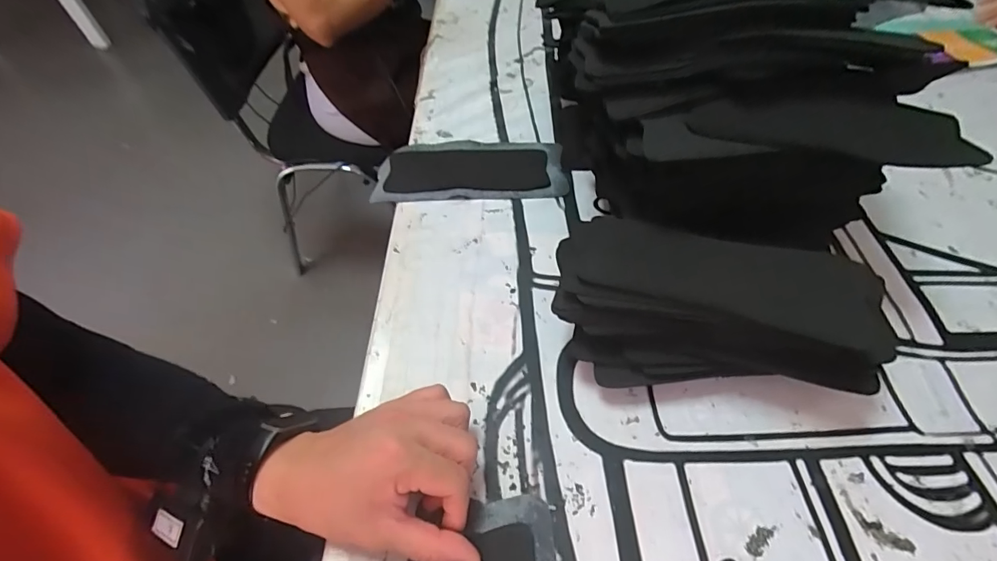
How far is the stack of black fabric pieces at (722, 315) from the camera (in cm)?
34.8
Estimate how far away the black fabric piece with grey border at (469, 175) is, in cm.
52.8
